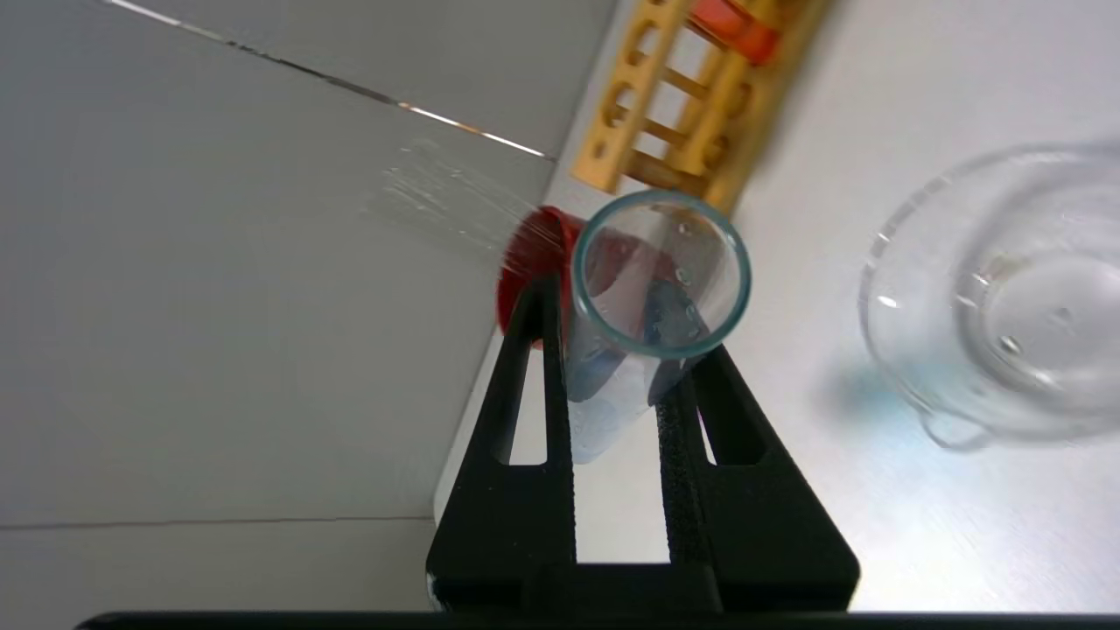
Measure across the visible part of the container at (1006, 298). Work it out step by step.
Real span ~ 10.7 cm
Edges: (989, 153), (989, 440)
Span in pixels = 440 - 153 = 287 px
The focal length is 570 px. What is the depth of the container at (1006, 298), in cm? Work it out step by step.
Distance from the camera = focal length * real span / span in pixels = 570 * 10.7 / 287 = 21.3 cm
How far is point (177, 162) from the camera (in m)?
0.389
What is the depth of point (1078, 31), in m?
0.197
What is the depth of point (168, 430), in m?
0.469
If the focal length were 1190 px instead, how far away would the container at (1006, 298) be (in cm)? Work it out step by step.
Distance from the camera = focal length * real span / span in pixels = 1190 * 10.7 / 287 = 44.4 cm
